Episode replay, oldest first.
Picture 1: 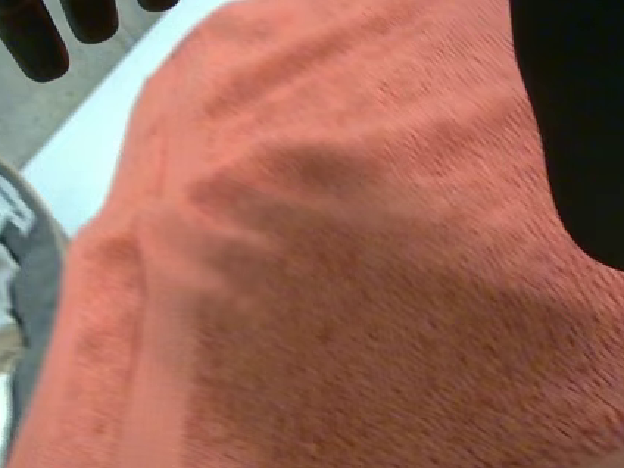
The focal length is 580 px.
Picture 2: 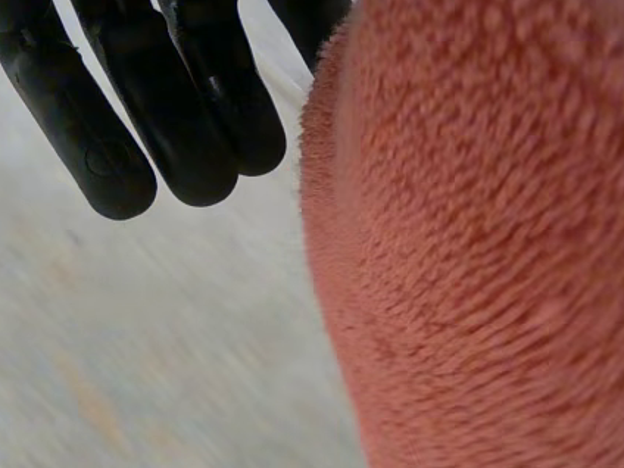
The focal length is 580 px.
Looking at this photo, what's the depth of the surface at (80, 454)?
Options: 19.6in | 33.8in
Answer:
19.6in
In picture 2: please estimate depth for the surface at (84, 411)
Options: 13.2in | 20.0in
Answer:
20.0in
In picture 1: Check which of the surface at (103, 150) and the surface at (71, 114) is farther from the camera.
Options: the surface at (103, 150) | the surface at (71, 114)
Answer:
the surface at (71, 114)
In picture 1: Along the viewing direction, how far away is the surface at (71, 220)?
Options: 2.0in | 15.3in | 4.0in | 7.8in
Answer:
15.3in
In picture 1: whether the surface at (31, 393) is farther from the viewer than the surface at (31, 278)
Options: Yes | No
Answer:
No
